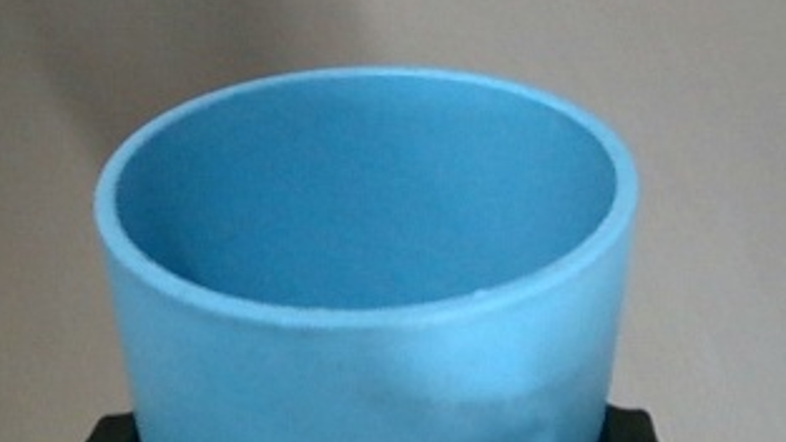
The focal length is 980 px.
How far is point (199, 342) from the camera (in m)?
0.119
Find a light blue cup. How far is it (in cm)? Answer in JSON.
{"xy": [365, 264], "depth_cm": 18.7}
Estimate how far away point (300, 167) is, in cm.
17.8
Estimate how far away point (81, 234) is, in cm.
31.0
